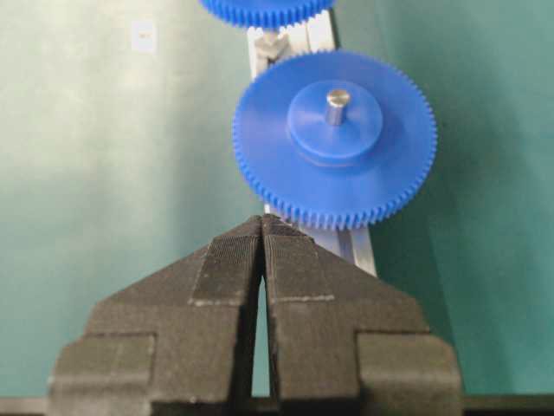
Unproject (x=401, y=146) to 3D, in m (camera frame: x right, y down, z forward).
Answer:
(0.073, -0.040, 0.321)

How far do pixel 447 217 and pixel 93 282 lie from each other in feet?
0.74

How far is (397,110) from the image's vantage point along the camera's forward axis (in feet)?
1.08

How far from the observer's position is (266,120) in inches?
12.91

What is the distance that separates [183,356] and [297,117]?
254 mm

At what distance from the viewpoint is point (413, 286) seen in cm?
33.8

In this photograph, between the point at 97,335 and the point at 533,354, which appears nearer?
the point at 97,335

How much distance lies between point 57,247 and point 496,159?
0.29 metres

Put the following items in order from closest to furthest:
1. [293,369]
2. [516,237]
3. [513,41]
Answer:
[293,369]
[516,237]
[513,41]

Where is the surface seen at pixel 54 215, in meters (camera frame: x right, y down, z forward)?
(-0.141, -0.001, 0.360)

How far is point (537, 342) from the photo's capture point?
32.3 cm

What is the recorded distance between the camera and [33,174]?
37.4 cm

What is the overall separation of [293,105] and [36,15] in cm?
24.3

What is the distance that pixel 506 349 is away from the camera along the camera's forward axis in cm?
32.1

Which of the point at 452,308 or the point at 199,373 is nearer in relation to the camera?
the point at 199,373

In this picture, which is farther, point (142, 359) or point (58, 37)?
point (58, 37)

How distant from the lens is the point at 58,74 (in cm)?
41.0

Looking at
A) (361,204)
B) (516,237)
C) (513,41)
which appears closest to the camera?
(361,204)

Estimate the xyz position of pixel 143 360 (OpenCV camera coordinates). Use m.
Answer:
(-0.018, 0.020, 0.077)

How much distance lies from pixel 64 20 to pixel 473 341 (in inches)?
14.59

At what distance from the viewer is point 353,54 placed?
0.35m

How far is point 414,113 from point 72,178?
0.730 ft

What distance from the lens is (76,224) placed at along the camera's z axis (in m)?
0.36
